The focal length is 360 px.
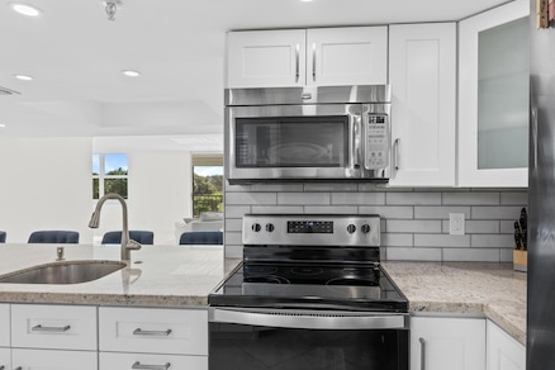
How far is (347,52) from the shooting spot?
1718mm

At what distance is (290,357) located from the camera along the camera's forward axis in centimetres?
128

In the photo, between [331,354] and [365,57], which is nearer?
[331,354]

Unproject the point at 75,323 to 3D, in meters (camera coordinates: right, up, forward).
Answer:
(-0.76, -0.52, 1.37)

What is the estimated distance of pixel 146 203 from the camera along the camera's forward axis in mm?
9474

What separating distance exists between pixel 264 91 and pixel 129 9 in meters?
0.70

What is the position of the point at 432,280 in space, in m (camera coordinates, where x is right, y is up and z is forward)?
(0.68, -0.42, 1.53)

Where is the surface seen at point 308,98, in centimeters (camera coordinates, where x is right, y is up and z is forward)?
(15, 41, 169)

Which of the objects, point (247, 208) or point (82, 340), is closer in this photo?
point (82, 340)

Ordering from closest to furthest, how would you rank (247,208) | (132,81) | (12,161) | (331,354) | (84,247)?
(331,354)
(247,208)
(84,247)
(132,81)
(12,161)

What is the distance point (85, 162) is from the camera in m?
7.09

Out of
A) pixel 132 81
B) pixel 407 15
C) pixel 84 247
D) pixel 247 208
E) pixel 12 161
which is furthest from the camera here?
pixel 12 161

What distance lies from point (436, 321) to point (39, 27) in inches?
88.8

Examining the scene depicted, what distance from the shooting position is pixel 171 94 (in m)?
3.44

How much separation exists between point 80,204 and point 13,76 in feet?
15.8

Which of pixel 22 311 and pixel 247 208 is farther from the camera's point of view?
pixel 247 208

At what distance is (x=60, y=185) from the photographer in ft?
22.6

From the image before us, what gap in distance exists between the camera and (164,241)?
8635mm

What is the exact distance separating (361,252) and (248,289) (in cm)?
74

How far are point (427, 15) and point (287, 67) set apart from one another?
27.1 inches

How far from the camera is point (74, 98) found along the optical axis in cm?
346

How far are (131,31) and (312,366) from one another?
1.80m

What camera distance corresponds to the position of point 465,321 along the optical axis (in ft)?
4.05
